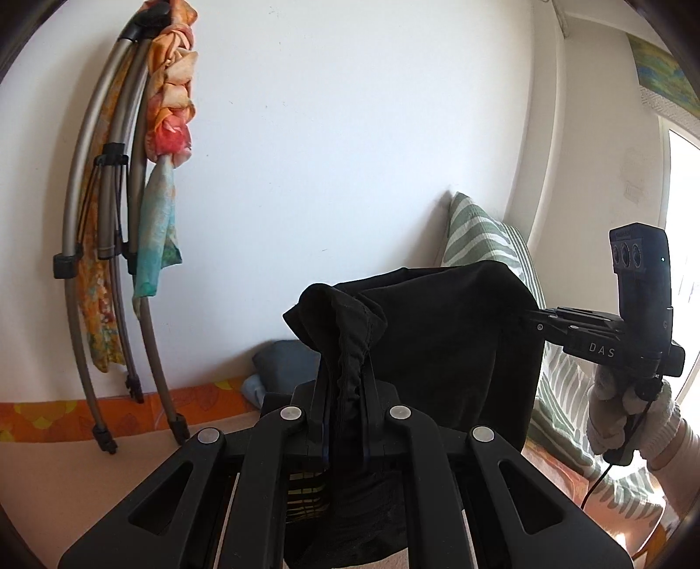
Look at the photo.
viewer distance to the dark folded garment seen at 280,364: 38.4 cm.
depth offset the point at 480,177 relative to the point at 232,321: 28.6 cm.
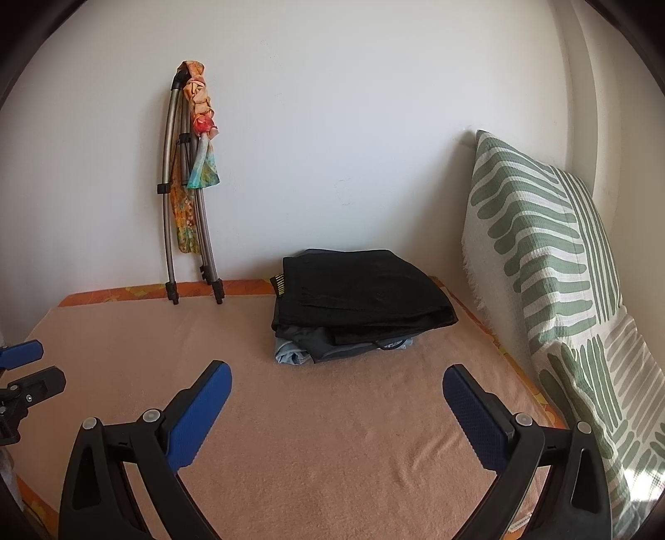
viewer distance to the point at 441,320: 35.5 cm.
depth offset the point at 481,313 relative to the pants seen at 357,286: 7.3 cm.
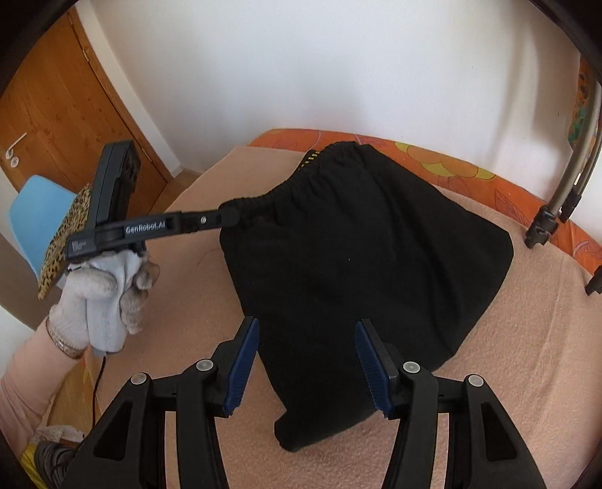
viewer distance to the point at 141,181: 114.2 cm.
depth offset the point at 215,154 relative to the point at 226,177: 50.1 cm.
